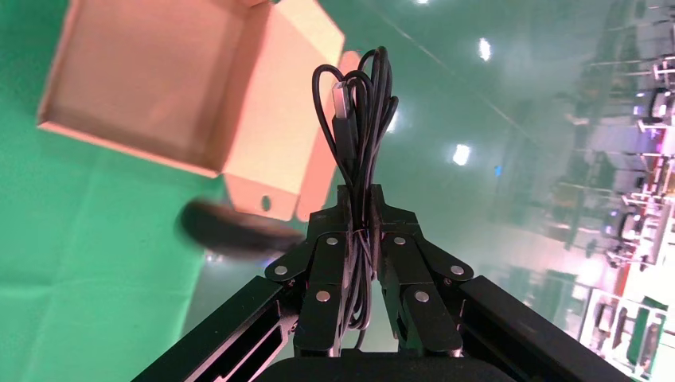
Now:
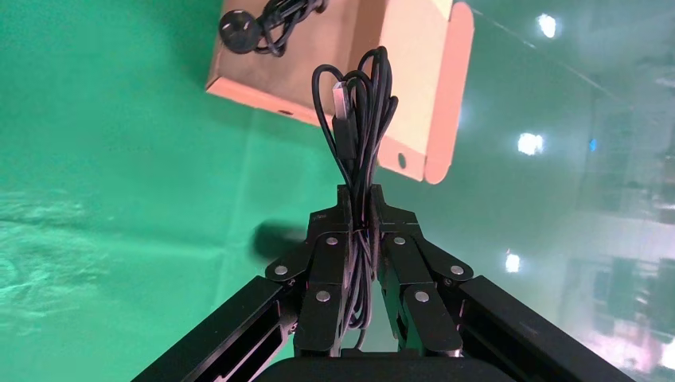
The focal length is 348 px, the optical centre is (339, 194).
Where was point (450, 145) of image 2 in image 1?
[327, 185]
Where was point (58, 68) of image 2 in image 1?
out of view
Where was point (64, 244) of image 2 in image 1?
out of view
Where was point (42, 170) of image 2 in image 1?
out of view
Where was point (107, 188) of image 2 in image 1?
out of view
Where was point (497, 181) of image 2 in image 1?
hidden
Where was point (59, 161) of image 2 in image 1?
out of view
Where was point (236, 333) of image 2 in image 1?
on the gripper
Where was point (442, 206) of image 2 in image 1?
hidden
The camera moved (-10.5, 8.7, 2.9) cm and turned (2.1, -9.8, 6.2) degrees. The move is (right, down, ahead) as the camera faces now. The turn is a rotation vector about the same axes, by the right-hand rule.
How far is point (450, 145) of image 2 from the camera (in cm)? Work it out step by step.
Same point in image 1: (327, 185)
Lens distortion: small
With the camera's turn undone = (327, 185) rotated by (-2.1, 9.8, -6.2) degrees = (386, 196)
Parallax in x = 386 - 450 = -64 px
Pixels from centre = 386 - 339 = 47 px
Depth = (focal length * move right - pixels from centre * move ahead) / parallax = (348 * (-10.5) - 47 * 2.9) / (-64) = (-3654 - 136.3) / (-64) = -3790.3 / (-64) = 59.2 cm
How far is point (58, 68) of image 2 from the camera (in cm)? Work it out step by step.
Same point in image 1: out of view, so can't triangulate
Estimated depth: about 31.0 cm
